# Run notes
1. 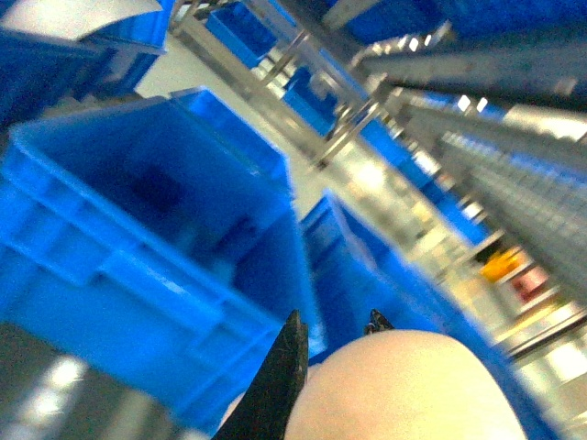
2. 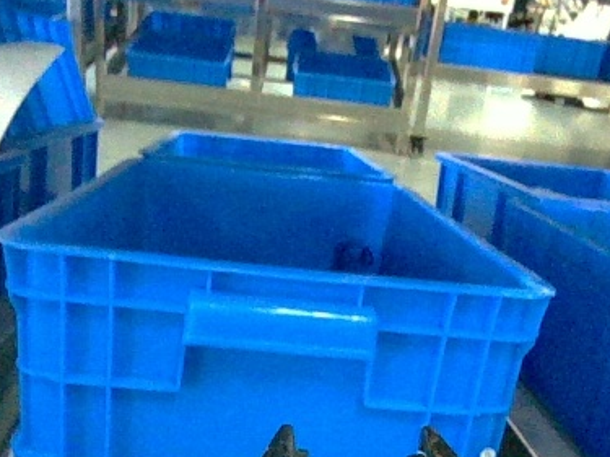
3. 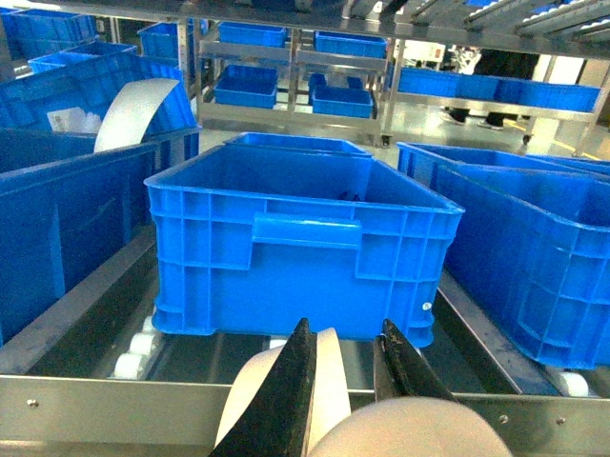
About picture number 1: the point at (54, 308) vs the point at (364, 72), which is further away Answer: The point at (364, 72)
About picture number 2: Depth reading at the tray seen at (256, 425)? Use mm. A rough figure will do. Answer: Approx. 381 millimetres
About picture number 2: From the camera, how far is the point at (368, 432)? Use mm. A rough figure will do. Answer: Approx. 385 millimetres
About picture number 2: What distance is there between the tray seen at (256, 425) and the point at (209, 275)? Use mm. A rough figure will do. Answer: Approx. 100 millimetres
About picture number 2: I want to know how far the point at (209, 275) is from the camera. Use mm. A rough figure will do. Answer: Approx. 347 millimetres
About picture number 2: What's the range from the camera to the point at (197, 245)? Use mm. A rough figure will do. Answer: Approx. 784 millimetres
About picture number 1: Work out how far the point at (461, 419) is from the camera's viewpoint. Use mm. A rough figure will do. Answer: Approx. 72 millimetres
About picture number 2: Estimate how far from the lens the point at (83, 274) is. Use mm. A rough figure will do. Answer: Approx. 349 millimetres
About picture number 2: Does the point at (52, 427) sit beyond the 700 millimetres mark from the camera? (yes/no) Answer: No
